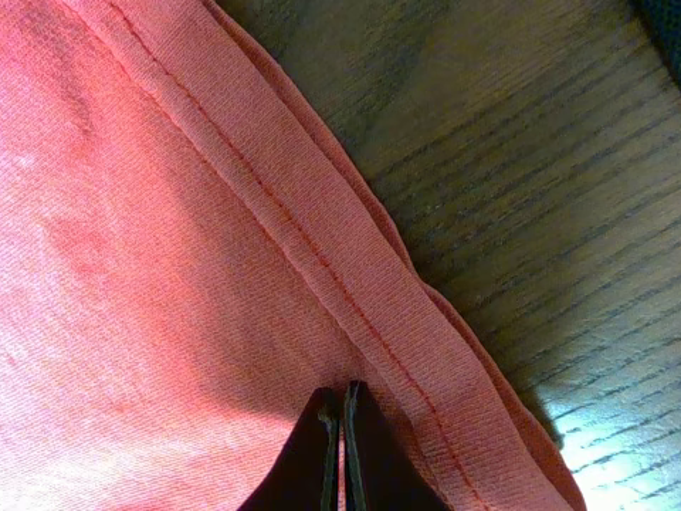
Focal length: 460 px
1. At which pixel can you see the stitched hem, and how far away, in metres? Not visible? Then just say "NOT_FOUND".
x=358, y=320, 0.086 m
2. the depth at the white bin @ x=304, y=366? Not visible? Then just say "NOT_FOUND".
NOT_FOUND
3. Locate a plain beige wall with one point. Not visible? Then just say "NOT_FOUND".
NOT_FOUND
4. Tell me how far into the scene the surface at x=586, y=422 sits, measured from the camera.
The distance from the camera to the surface at x=586, y=422 comes out to 0.087 m.
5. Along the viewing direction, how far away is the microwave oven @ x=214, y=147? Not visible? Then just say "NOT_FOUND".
NOT_FOUND
